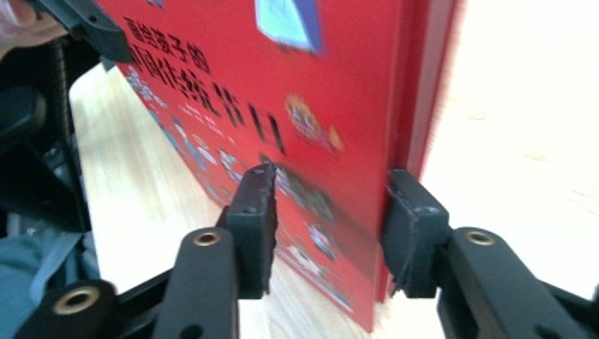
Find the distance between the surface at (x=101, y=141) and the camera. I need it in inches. 14.7
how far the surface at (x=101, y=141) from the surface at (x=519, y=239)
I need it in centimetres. 43.1
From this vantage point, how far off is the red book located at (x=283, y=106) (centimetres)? 8.1
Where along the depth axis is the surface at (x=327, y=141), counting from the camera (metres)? 0.078
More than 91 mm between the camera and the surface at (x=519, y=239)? Yes.
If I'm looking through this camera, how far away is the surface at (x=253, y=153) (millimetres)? 127
